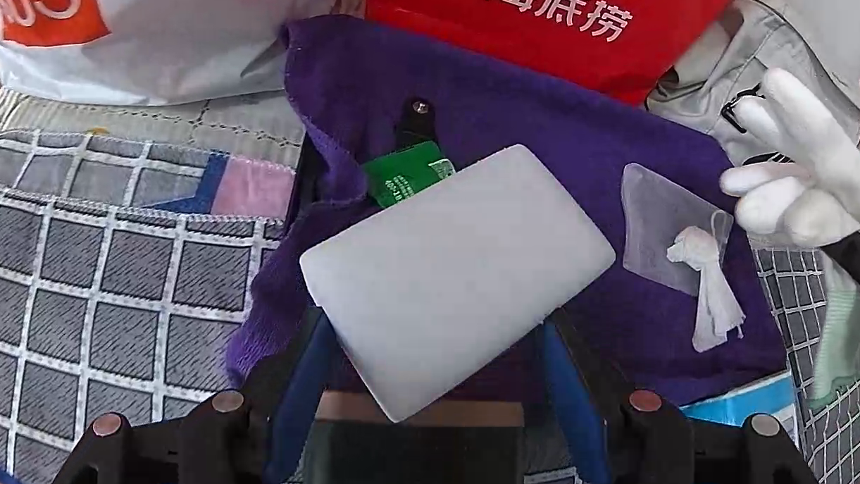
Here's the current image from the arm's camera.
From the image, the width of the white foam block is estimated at 4.8 cm.
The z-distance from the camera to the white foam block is 11.0 cm.
